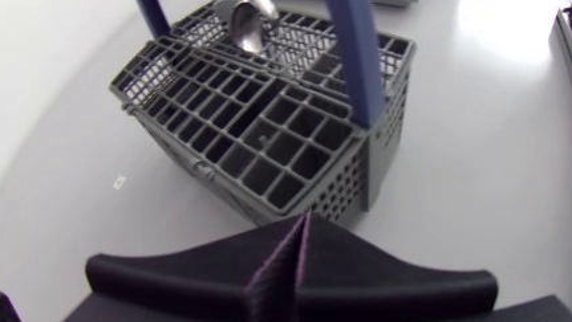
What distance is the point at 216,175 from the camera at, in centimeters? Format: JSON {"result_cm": 16.9}
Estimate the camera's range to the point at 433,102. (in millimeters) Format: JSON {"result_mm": 293}
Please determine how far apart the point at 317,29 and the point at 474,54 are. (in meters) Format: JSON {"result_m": 0.248}
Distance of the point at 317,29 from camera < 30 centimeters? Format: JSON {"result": true}
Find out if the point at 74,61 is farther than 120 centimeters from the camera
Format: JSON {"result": false}
